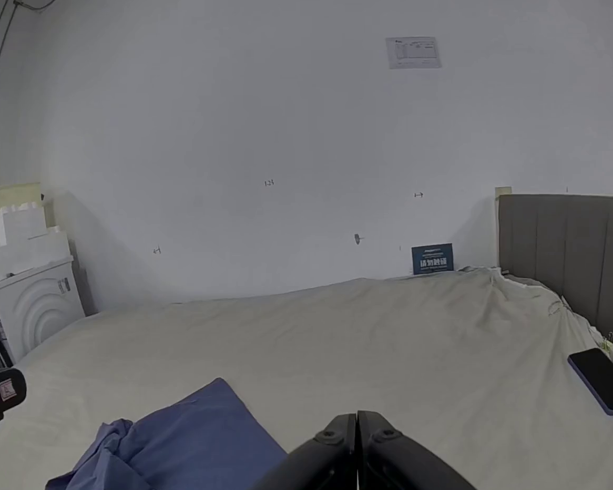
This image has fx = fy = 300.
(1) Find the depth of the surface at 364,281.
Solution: 118.0 centimeters
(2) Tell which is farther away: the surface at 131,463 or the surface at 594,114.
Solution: the surface at 594,114
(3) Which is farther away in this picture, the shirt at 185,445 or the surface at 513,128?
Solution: the surface at 513,128
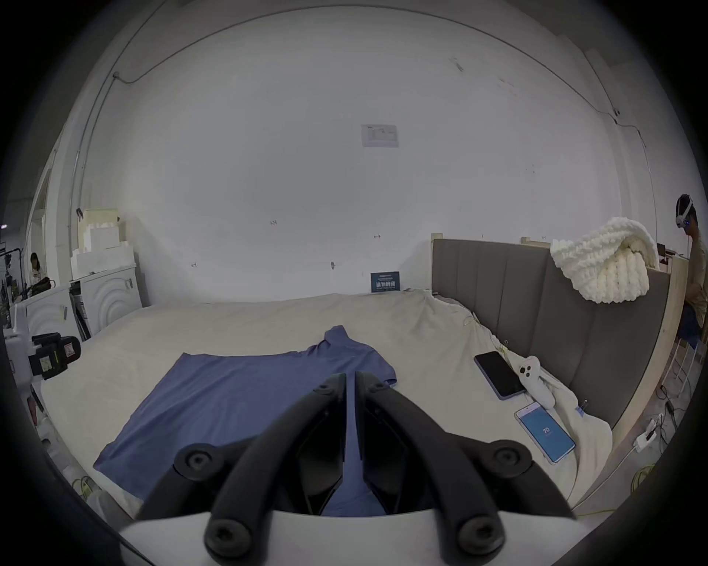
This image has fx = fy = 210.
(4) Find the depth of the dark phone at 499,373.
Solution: 39.9 centimeters
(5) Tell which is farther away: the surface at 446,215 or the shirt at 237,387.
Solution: the surface at 446,215
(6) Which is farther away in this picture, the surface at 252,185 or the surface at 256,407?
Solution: the surface at 252,185
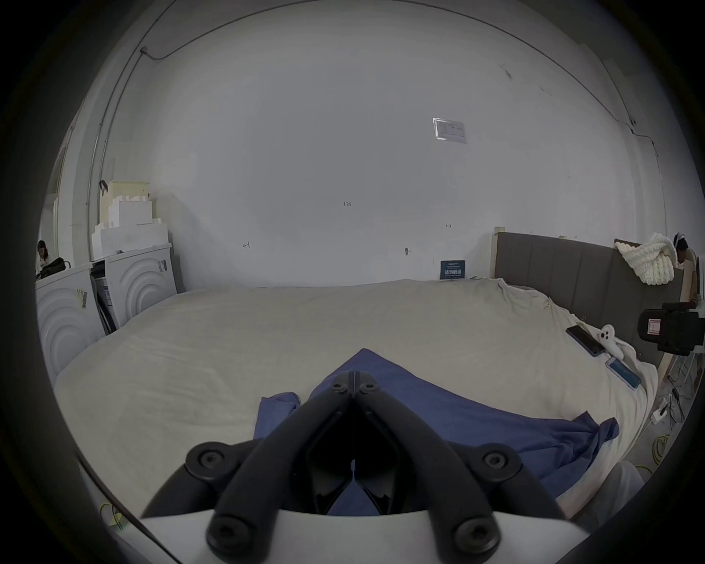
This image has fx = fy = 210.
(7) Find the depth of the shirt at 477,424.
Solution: 26.5 centimeters
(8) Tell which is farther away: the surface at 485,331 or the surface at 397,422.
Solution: the surface at 485,331
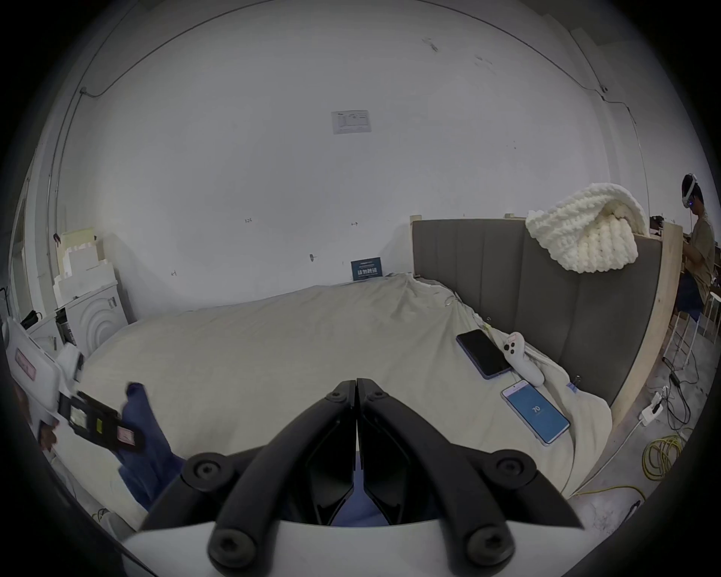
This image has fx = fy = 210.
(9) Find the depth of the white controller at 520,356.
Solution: 34.4 centimeters
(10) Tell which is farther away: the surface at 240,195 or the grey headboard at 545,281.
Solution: the surface at 240,195
